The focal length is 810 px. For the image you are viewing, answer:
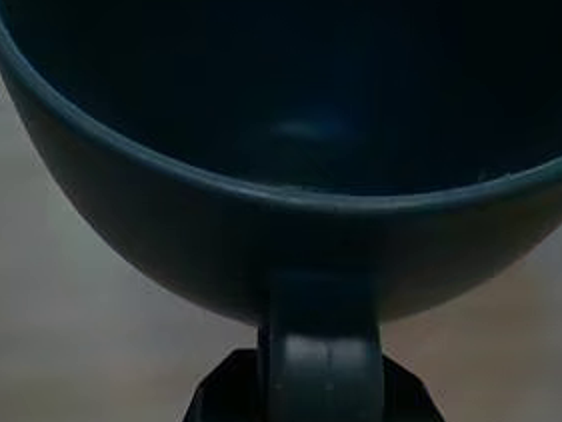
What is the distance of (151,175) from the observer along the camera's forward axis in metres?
0.08

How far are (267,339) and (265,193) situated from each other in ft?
0.07

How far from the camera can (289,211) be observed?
0.257 feet

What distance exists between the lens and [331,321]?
0.09m

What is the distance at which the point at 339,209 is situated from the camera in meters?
0.08

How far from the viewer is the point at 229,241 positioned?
0.09 m

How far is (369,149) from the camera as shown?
0.17m

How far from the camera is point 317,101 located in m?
0.17

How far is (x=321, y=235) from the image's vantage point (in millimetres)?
81

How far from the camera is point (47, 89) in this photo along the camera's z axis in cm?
8.7

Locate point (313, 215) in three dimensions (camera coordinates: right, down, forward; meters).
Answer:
(0.003, 0.000, 0.078)

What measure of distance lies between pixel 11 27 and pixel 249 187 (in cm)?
4.7

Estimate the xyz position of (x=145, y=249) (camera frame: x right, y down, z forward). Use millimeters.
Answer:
(-17, 5, 97)

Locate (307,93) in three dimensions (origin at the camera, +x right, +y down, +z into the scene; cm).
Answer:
(0.5, -2.4, 17.2)
